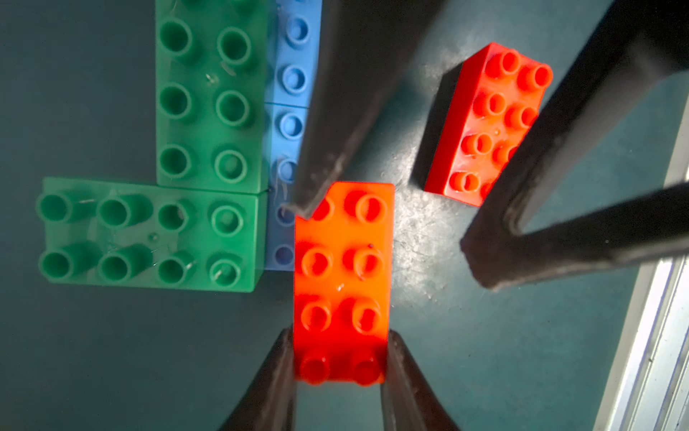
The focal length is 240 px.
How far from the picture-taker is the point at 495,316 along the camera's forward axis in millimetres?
141

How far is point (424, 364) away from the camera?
13.8 cm

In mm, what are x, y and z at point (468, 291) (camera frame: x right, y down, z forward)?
(72, 43, 136)

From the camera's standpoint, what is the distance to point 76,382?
0.113 m

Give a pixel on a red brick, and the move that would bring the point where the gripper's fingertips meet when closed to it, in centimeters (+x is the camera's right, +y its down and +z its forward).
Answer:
(343,261), offset (0.0, -3.5, -1.7)

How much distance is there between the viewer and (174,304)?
0.375ft

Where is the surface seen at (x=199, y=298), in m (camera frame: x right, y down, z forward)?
(-0.068, 0.040, 0.116)

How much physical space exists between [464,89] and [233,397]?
0.602 feet

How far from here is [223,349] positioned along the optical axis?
4.74 inches

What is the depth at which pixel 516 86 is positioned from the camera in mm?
108

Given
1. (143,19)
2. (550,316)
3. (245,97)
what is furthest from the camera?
(550,316)

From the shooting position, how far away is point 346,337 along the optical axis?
79mm

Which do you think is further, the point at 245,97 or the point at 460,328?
the point at 460,328

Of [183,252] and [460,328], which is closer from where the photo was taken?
[183,252]

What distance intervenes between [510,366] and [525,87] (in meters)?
0.148

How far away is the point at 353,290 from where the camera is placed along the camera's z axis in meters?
0.079

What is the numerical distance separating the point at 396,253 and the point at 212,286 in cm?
8.6

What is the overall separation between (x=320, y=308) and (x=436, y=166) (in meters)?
0.084
